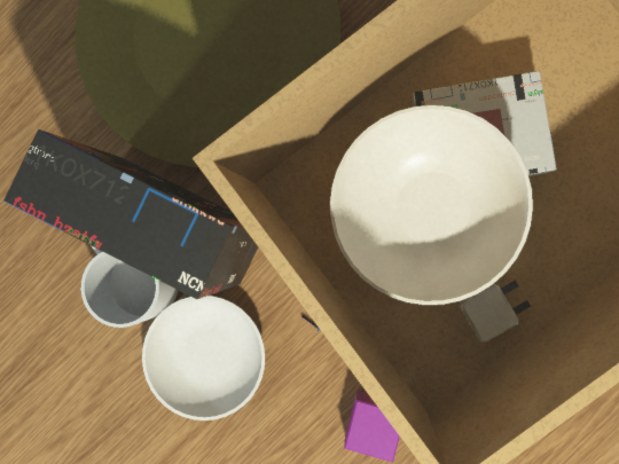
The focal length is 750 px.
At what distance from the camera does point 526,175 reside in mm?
611

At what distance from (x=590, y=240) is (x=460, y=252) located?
146 millimetres

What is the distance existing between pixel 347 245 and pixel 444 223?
0.310ft

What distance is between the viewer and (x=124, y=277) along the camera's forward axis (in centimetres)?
75.8

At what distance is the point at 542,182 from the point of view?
2.400 ft

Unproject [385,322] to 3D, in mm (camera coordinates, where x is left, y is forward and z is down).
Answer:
(-75, 740, 89)

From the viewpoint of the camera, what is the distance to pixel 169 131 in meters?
0.749

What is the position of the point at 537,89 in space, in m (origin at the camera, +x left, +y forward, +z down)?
(-0.206, 0.685, -0.129)

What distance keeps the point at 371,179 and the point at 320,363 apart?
19.5 cm

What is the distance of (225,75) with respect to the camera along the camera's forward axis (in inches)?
29.64

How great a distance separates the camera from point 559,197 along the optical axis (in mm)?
730

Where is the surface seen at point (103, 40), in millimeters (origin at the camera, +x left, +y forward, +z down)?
(207, 754, -193)

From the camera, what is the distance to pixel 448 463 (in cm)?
56.2

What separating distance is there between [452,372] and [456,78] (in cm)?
28.7

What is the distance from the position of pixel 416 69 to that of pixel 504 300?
0.240 metres

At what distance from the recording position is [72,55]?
76.8cm

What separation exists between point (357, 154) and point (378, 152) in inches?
1.04

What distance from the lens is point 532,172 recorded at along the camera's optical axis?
2.247ft
